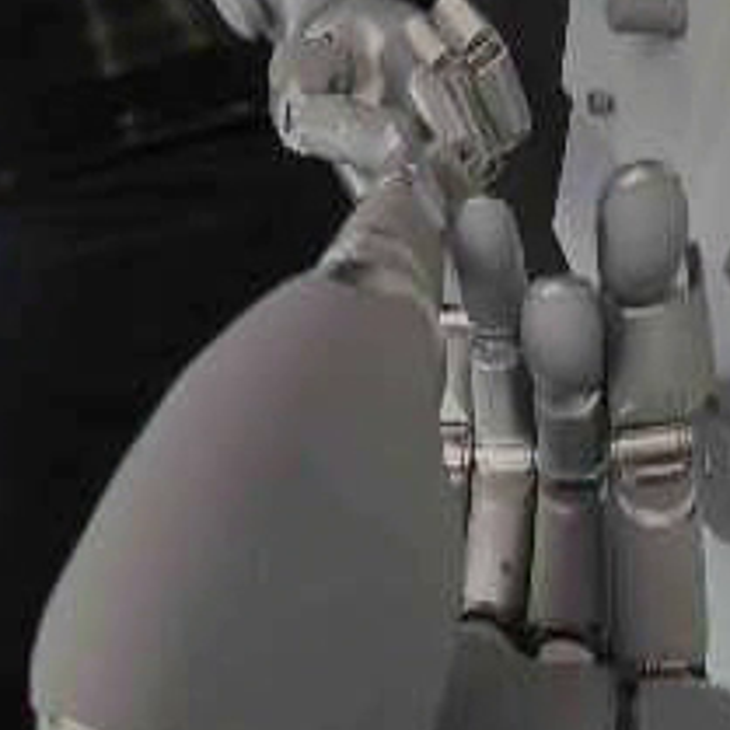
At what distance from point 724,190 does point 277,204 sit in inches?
41.66

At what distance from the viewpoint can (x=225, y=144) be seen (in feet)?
4.28

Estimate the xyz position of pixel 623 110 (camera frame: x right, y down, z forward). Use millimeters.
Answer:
(153, -119, 235)

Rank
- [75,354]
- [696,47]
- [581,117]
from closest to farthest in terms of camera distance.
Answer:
[696,47] → [581,117] → [75,354]

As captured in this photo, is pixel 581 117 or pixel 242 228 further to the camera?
pixel 242 228

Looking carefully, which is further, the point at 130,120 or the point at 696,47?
the point at 130,120

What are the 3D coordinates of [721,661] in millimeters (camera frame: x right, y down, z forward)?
(185, 126, 184)

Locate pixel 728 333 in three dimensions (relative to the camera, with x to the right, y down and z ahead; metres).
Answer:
(0.171, -0.010, 0.182)

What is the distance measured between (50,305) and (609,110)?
132.7 cm

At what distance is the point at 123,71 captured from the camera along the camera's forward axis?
1.20 m

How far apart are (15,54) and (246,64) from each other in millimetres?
828

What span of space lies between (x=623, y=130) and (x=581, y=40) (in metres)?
0.07

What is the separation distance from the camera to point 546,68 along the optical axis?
37.7cm

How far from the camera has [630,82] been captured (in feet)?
0.72

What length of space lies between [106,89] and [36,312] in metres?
0.60

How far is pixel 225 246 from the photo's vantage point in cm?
108.2

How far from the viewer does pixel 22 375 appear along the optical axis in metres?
1.01

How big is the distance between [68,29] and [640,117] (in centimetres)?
153.3

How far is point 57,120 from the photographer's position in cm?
131.8

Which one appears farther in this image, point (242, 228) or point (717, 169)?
point (242, 228)

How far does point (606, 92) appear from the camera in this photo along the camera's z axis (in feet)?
0.80

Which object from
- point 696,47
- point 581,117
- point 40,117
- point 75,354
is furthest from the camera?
point 40,117

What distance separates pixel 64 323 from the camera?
106.4 cm
